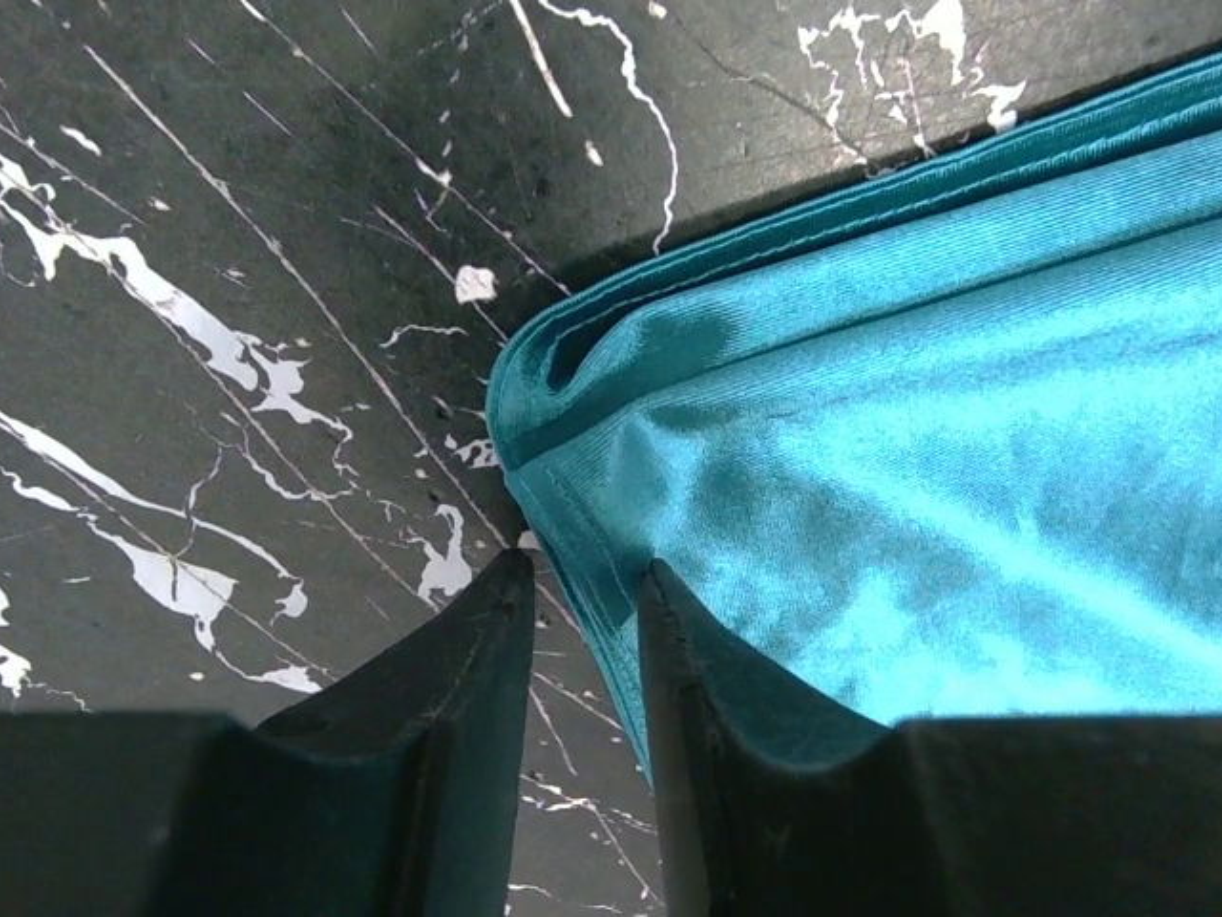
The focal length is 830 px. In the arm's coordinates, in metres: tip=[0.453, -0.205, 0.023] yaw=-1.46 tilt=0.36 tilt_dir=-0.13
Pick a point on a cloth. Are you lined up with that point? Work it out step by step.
Cloth: at (988, 415)
Going straight down, the gripper lands at: (580, 562)
Gap right in the picture ≈ 0.071 m
Gap up in the picture ≈ 0.026 m
Picture right, in the arm's axes = (cos(yaw), sin(yaw)) = (cos(-1.46), sin(-1.46)) = (0.111, -0.994)
Picture up, in the arm's axes = (-sin(yaw), cos(yaw)) = (0.994, 0.111)
Move = gap right × picture right + gap up × picture up = 0.071 × (0.111, -0.994) + 0.026 × (0.994, 0.111) = (0.034, -0.068) m
Target = tip + move = (0.453, -0.205) + (0.034, -0.068) = (0.487, -0.273) m
Length of the move = √(0.034² + (-0.068)²) = 0.076 m
Lined up (within 0.02 m)? 0.076 ≥ 0.02, so no
